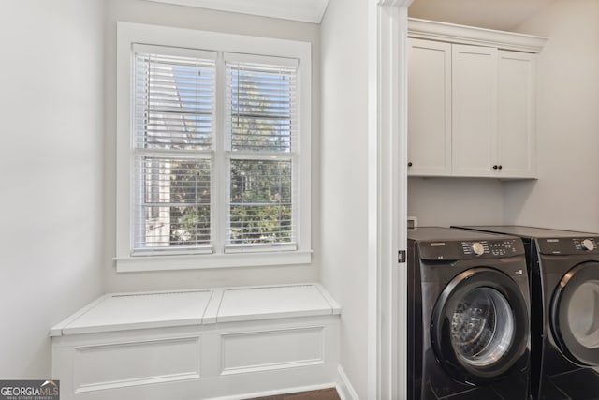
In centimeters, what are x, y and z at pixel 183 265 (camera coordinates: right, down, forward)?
(-94, 54, 217)

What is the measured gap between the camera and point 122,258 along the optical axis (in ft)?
6.84

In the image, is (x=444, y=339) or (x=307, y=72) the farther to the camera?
(x=307, y=72)

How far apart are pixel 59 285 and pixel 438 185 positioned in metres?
2.76

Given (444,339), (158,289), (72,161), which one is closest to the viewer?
(444,339)

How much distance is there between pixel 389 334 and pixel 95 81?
2.55 meters

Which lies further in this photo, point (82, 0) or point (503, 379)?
point (82, 0)

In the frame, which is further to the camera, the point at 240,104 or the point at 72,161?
the point at 240,104

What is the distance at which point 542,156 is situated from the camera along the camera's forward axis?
2090 millimetres

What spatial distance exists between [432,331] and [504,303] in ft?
1.52

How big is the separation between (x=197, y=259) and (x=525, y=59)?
9.99ft

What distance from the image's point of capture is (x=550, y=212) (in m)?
2.04

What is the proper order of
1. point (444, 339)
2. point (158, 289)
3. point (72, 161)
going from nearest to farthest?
1. point (444, 339)
2. point (72, 161)
3. point (158, 289)

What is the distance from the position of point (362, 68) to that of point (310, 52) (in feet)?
3.50

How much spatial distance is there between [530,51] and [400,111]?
66.5 inches

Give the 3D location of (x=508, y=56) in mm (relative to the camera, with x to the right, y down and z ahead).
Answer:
(1601, -1096, 2037)

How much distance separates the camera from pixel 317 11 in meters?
2.27

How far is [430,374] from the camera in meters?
1.34

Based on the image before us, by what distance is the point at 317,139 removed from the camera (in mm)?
2395

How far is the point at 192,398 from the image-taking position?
1.68 meters

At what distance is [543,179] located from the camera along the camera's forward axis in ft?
6.88

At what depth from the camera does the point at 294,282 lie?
92.8 inches

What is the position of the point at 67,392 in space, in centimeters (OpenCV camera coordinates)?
(-136, 113, 156)
